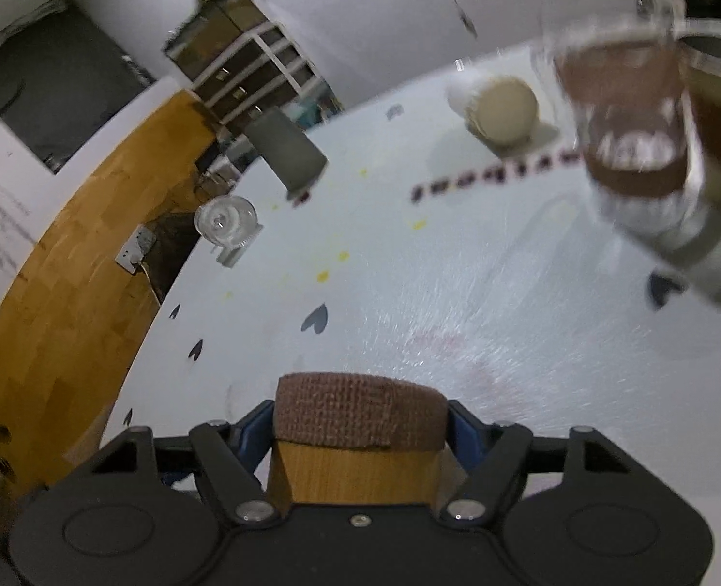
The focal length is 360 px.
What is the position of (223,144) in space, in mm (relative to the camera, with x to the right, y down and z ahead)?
(-521, -575, 1223)

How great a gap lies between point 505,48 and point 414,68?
1.007 feet

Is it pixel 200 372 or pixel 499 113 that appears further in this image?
pixel 200 372

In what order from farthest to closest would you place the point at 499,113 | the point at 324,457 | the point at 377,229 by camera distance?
the point at 377,229, the point at 499,113, the point at 324,457

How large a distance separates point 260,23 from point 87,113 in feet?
2.407

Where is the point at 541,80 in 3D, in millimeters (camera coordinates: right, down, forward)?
(208, -252, 327)

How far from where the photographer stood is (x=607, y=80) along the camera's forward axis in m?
0.116

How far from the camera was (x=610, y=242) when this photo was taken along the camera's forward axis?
0.580ft

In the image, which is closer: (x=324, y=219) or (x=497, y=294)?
(x=497, y=294)

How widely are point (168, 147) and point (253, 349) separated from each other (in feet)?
4.018

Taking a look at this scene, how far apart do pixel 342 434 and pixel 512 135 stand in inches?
11.32

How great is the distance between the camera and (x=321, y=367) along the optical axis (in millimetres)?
253

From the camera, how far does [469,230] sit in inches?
9.88

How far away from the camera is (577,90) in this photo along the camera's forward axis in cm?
13.6

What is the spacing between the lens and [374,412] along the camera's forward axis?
9.3 cm

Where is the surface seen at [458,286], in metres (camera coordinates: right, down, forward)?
(0.063, -0.004, 0.226)

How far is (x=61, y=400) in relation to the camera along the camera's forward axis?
76.5 cm

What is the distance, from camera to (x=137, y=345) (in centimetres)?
99.2

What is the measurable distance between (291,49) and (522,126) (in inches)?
41.50

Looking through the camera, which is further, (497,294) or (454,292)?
(454,292)

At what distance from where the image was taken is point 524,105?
0.253 metres

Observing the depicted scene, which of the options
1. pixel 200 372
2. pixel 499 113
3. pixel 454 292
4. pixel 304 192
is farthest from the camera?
pixel 304 192

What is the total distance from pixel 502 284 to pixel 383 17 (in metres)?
1.090
